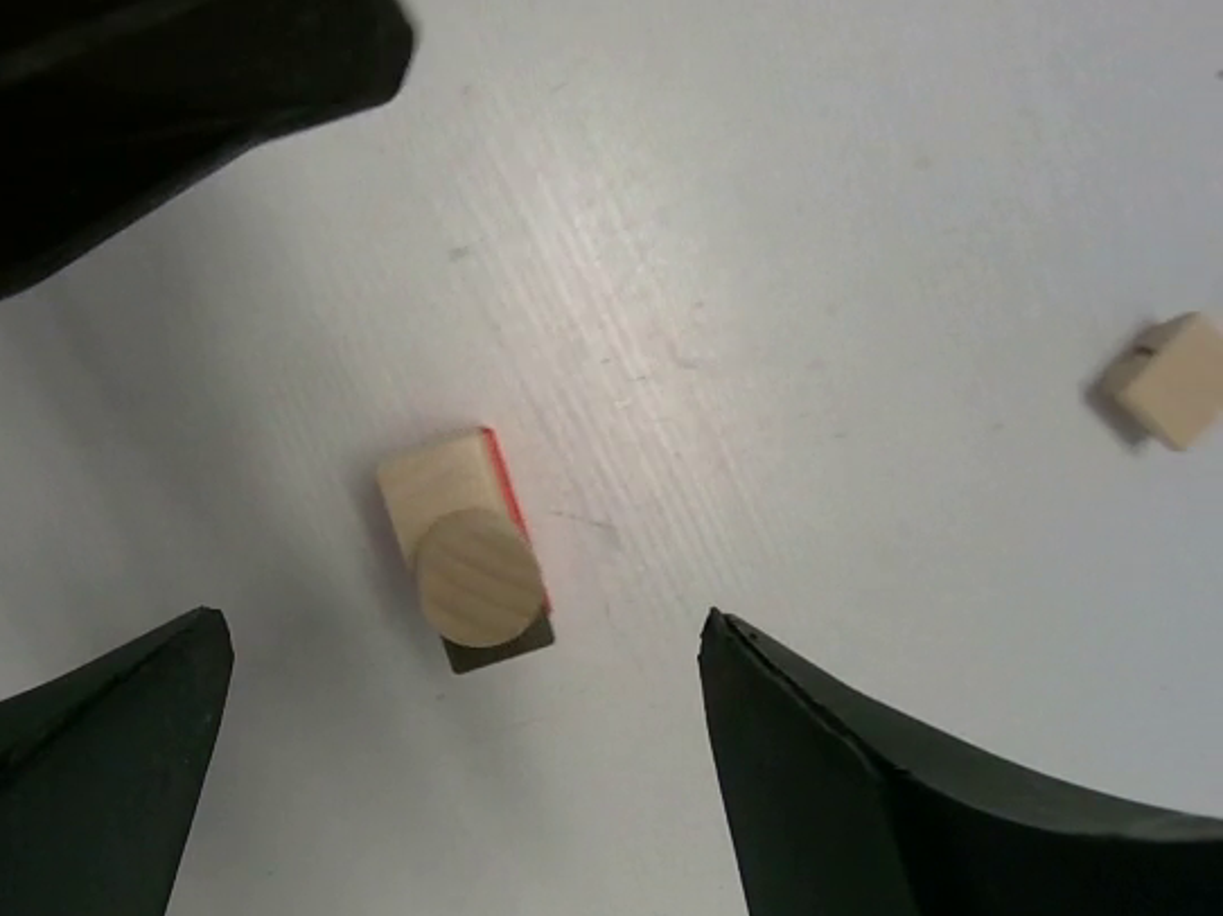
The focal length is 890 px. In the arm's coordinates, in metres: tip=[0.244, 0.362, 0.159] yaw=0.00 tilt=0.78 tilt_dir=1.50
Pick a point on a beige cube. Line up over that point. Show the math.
Beige cube: pixel (1165, 382)
Going straight down, the gripper lands at: (458, 579)
Offset right in the picture ~ 0.225 m
Offset up in the picture ~ 0.051 m
Picture right, in the arm's axes = (cos(yaw), sin(yaw)) = (cos(0.00), sin(0.00)) = (1.000, 0.000)
Picture up, in the arm's axes = (-sin(yaw), cos(yaw)) = (0.000, 1.000)
Move = offset right * picture right + offset up * picture up = 0.225 * (1.000, 0.000) + 0.051 * (0.000, 1.000) = (0.225, 0.051) m
Goal = tip + move = (0.244, 0.362) + (0.225, 0.051) = (0.469, 0.413) m
Length of the move = sqrt(0.225**2 + 0.051**2) = 0.231 m
Lined up before moving (within 0.02 m)? 0.231 >= 0.02, so no
